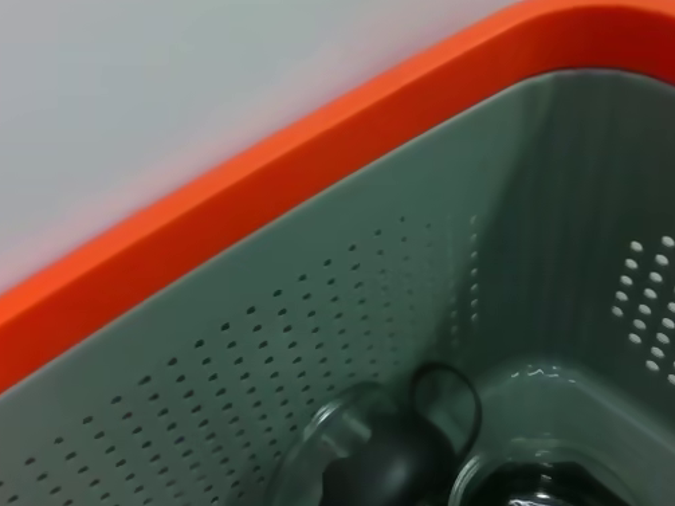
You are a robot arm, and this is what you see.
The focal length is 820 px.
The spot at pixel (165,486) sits 28 centimetres from the camera.
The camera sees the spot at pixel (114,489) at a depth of 27 centimetres.
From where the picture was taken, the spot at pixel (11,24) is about 18 centimetres away.
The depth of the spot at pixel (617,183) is 29 centimetres.
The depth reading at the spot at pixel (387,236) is 28 centimetres.
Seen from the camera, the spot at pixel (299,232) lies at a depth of 25 centimetres.
